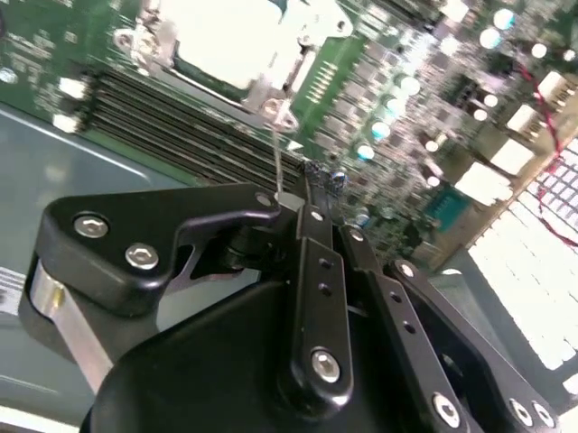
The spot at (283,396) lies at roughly 6.1 cm from the camera.
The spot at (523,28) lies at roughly 17.3 cm from the camera.
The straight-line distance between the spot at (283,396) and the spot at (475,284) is 15.3 cm.
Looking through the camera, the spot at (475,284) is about 18.1 cm away.
